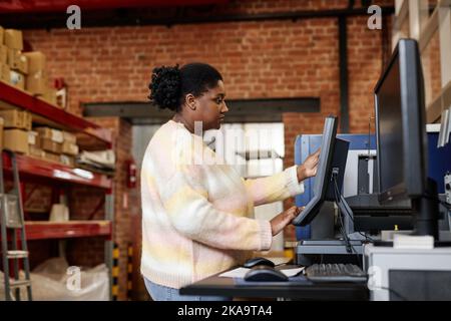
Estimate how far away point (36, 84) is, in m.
4.426
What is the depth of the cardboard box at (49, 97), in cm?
469.7
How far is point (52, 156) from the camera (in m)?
4.793
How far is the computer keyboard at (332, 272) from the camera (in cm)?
142.0
